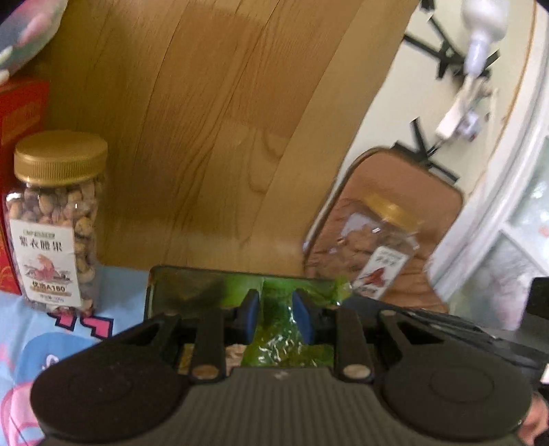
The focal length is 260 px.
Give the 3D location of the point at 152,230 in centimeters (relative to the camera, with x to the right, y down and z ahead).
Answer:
(-17.0, -0.7, 30.8)

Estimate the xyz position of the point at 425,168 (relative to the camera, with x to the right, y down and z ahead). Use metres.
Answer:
(0.258, -0.121, 0.392)

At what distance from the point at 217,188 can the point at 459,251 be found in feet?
1.902

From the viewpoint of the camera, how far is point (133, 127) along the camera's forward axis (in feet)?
0.766

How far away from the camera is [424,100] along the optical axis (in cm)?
32.2

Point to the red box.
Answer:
(22, 111)

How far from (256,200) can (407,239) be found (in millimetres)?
214

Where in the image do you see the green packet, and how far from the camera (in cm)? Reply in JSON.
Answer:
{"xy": [280, 329], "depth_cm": 19.9}

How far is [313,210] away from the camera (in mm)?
388

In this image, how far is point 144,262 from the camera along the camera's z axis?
0.291 metres

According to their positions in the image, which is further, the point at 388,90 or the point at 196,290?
the point at 388,90

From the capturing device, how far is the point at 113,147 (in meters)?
0.236

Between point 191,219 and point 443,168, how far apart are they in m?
0.466

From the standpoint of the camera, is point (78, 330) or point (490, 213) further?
point (490, 213)

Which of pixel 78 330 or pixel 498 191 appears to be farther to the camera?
pixel 498 191

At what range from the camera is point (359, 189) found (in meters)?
0.371

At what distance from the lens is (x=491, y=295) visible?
44.5 cm

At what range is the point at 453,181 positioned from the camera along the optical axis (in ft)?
1.481

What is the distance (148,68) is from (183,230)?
214mm
